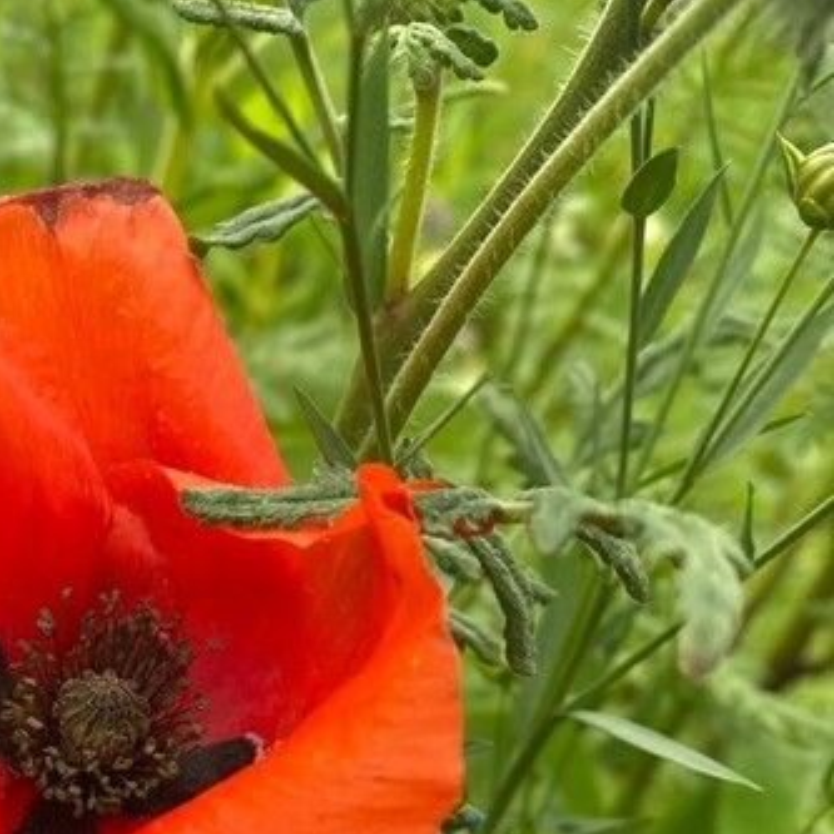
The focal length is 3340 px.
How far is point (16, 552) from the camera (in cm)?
30.7
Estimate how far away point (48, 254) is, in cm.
29.7
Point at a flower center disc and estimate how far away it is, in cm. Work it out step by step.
Position in the image: (103, 710)
Edge pixels: (63, 802), (146, 604)
Size in the image = √((146 - 63)² + (802 - 604)²) = 215 px
True size ≈ 2.0 cm
Distance = focal length · true size / size in the image = 3340 · 2.0 / 215 = 31.1 cm
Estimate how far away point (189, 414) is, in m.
0.30
